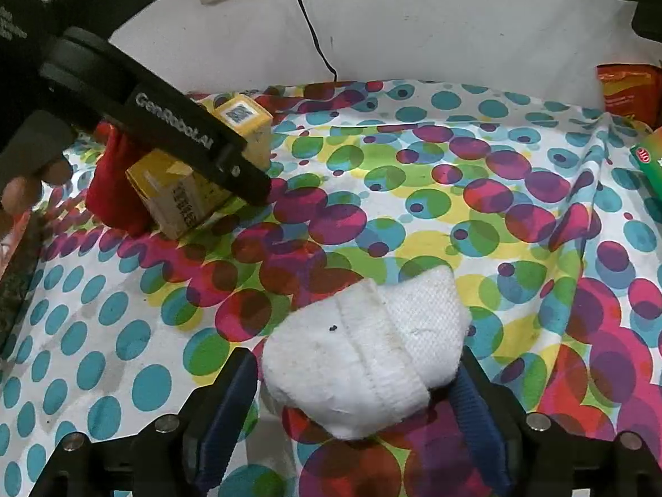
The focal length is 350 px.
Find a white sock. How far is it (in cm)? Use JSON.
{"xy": [360, 356], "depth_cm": 9.5}
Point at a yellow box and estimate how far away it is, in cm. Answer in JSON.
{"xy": [179, 197], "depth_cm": 17.6}
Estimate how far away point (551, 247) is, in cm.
14.3
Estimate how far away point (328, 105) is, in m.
0.274
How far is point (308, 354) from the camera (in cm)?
9.8
